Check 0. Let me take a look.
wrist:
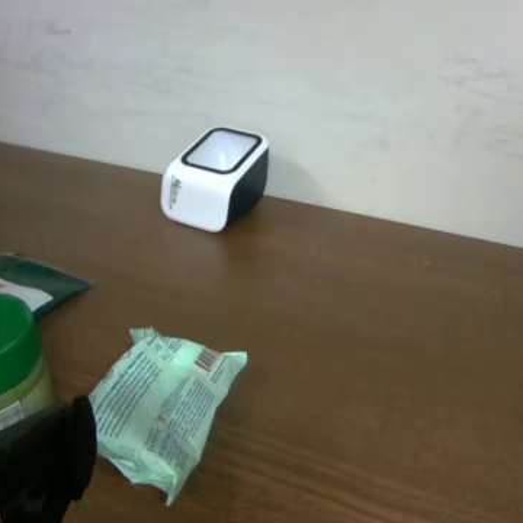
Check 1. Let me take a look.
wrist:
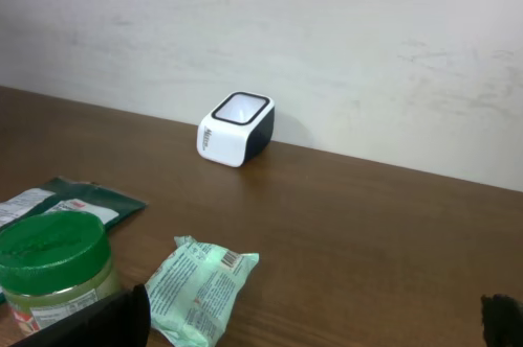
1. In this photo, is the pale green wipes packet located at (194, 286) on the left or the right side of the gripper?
left
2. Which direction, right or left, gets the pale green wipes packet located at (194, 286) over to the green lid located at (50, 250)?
left
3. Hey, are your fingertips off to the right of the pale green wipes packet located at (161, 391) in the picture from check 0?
yes
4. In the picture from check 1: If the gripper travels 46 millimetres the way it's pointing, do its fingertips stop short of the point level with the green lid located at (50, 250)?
yes
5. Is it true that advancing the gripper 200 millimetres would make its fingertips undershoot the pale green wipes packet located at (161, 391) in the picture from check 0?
no
